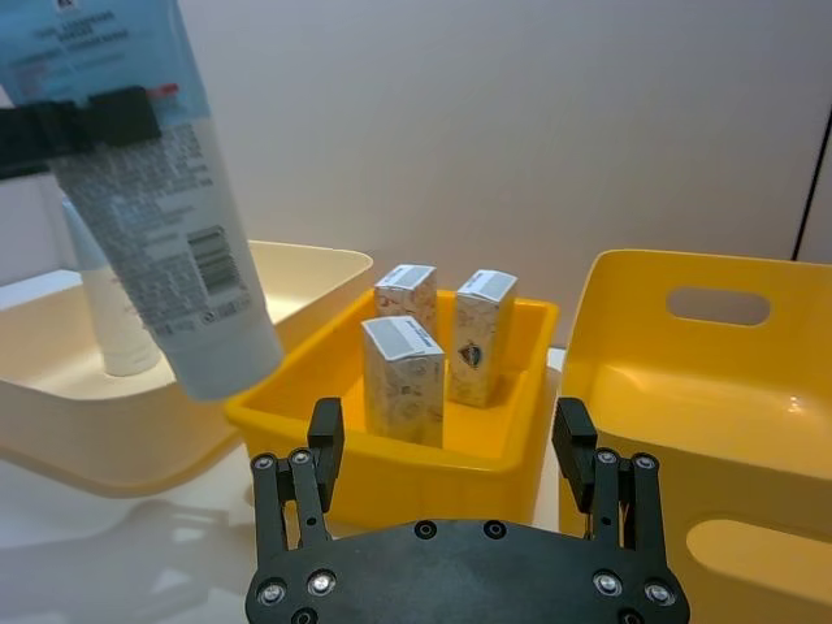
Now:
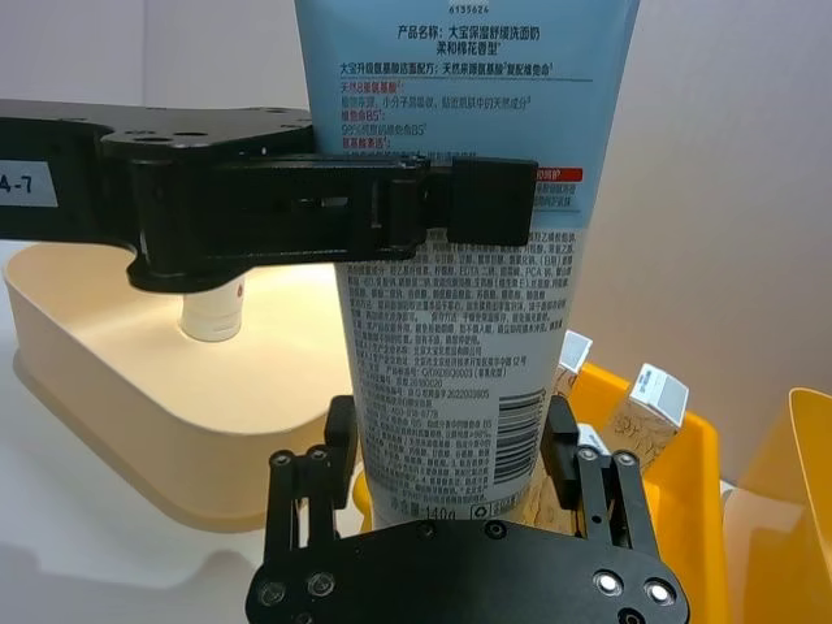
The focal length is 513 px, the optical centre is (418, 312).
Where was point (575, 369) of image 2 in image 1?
[412, 288]
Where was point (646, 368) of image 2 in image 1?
[479, 272]
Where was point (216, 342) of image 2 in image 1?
[138, 374]
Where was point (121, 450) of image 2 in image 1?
[49, 457]
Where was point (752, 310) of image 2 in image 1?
[564, 204]
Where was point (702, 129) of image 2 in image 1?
[471, 76]
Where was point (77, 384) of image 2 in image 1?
[0, 416]
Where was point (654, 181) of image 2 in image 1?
[454, 129]
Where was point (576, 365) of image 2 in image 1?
[413, 284]
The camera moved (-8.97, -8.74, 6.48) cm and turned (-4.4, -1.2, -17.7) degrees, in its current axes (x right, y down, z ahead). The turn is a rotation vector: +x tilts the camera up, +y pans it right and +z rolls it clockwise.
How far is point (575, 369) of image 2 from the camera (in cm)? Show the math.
Same point in image 1: (412, 288)
Lens distortion: small
With the camera's turn undone = (412, 288) rotated by (4.4, 1.2, 17.7) degrees = (436, 250)
Shift in x = 436 − 575 = -139 px
Pixels from centre = 436 − 418 = 18 px
Depth = (focal length × move right − pixels from centre × move ahead) / shift = (513 × (-8.97) − 18 × 6.48) / (-139) = (-4601.61 − 116.64) / (-139) = -4718.25 / (-139) = 33.9 cm
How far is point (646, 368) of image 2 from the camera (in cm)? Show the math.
Same point in image 1: (479, 272)
Lens distortion: small
With the camera's turn undone = (479, 272) rotated by (4.4, 1.2, 17.7) degrees = (506, 255)
Shift in x = 506 − 646 = -140 px
Pixels from centre = 506 − 418 = 88 px
Depth = (focal length × move right − pixels from centre × move ahead) / shift = (513 × (-8.97) − 88 × 6.48) / (-140) = (-4601.61 − 570.24) / (-140) = -5171.85 / (-140) = 36.9 cm
